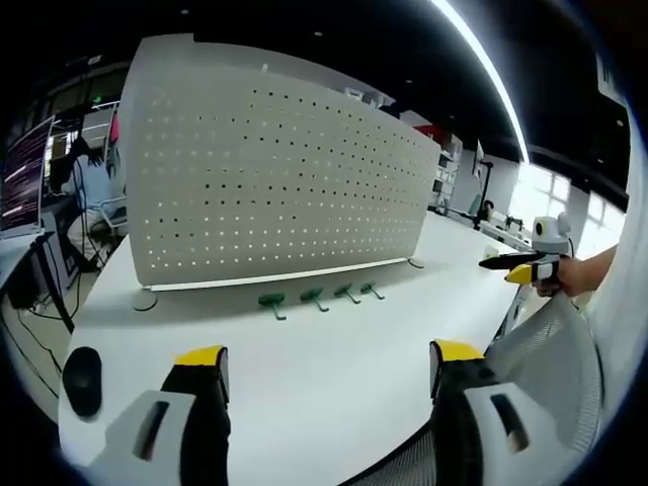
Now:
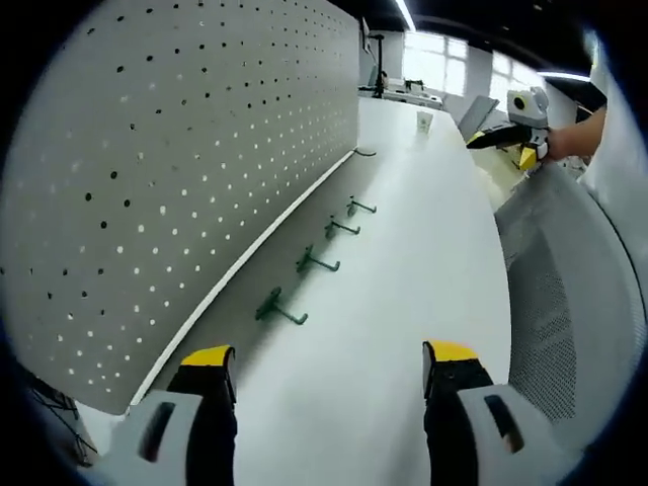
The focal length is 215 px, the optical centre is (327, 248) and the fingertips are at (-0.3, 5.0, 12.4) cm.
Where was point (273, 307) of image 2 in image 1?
[271, 303]
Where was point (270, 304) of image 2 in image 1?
[271, 301]
